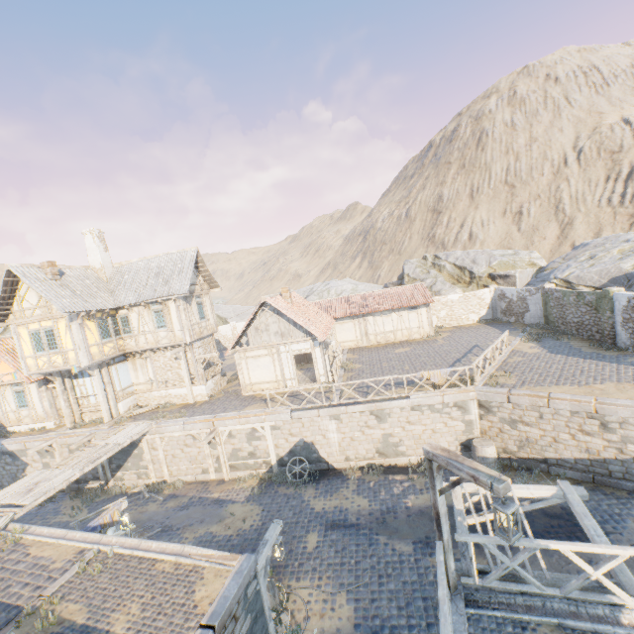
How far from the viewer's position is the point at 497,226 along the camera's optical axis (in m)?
51.6

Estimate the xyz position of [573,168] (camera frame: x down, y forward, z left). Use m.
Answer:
(-23.37, 50.03, -40.42)

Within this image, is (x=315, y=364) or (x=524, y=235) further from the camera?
(x=524, y=235)

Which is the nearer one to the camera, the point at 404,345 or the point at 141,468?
the point at 141,468

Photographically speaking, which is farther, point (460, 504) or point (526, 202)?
point (526, 202)

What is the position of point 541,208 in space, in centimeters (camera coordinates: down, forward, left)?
(-1662, 4856, -3437)

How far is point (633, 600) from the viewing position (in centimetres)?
528

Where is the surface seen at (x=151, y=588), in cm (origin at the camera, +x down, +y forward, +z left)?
(637, 743, 389)

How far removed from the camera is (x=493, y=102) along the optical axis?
73.8 metres

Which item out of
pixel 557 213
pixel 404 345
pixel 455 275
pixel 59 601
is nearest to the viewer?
pixel 59 601

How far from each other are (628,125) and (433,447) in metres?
71.3

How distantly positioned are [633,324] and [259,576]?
20022 mm

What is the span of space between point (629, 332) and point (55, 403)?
112 ft

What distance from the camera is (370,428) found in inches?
626

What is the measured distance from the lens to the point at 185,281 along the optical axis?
19672 millimetres

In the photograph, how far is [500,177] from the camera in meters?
58.3

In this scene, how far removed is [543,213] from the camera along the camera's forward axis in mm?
47656

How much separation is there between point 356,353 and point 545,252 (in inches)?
1340

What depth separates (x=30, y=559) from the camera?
9.07 m

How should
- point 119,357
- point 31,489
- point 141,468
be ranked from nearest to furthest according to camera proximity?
point 31,489
point 141,468
point 119,357

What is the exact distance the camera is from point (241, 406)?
1845cm

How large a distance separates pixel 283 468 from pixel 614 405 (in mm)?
14435

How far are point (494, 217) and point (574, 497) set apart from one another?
55.2 metres
